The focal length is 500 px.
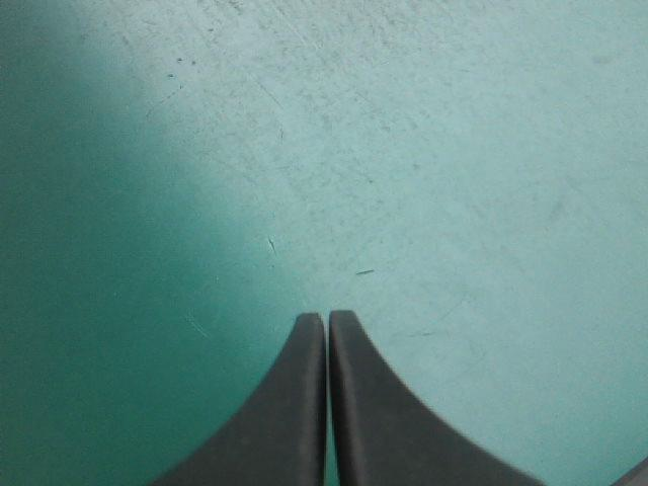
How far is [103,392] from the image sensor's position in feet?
0.78

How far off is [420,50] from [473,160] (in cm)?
8.1

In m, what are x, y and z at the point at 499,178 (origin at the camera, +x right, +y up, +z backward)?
(0.091, 0.020, -0.255)

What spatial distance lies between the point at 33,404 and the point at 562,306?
9.80 inches

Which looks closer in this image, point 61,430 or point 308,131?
point 61,430

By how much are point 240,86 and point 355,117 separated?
0.08 m

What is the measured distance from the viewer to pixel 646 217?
0.24 metres

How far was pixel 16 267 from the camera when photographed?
0.27 meters

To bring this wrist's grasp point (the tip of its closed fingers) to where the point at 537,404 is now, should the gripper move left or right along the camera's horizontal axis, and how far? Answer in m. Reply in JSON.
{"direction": "right", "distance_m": 0.088}

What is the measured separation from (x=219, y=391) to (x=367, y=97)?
17.6cm

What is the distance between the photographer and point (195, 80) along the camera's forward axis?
1.027 feet

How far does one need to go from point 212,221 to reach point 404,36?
16.0cm

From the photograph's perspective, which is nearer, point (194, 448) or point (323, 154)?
point (194, 448)

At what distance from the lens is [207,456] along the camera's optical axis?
6.5 cm

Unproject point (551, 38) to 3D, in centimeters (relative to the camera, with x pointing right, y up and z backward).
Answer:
(13.2, 10.2, -28.8)

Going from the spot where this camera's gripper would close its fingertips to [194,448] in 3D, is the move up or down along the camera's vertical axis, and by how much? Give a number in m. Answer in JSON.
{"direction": "down", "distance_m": 0.069}

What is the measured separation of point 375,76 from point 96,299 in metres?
0.20

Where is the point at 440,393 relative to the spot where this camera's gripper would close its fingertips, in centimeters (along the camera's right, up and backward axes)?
(5.0, -4.4, -9.6)

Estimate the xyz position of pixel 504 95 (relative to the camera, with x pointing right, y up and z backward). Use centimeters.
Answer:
(10.1, 6.7, -27.6)

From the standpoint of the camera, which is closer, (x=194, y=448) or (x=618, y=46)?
(x=194, y=448)

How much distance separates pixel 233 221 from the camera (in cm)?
26.7

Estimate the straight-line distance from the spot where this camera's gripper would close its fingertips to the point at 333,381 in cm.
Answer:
2.2

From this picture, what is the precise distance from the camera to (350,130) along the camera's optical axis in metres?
0.28

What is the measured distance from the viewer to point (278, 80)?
0.997 feet

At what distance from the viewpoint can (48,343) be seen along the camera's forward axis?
25.2 centimetres
